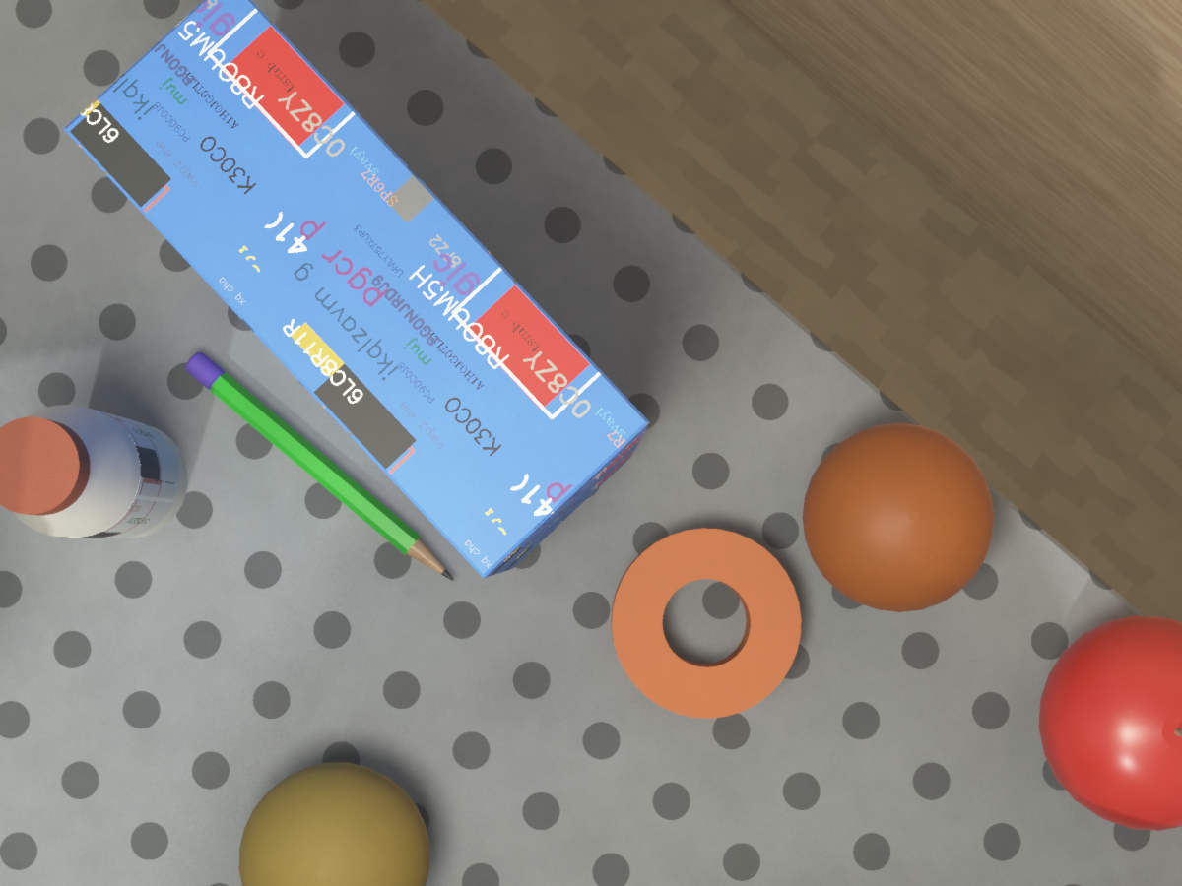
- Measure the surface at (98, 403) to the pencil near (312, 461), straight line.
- Roughly 3.4 in.
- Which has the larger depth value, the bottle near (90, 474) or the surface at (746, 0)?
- The surface at (746, 0).
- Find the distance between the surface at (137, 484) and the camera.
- Roughly 24.6 in.
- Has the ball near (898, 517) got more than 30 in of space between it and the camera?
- No.
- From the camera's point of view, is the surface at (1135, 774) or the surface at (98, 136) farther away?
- The surface at (1135, 774).
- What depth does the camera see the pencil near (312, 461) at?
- Roughly 27.4 in.
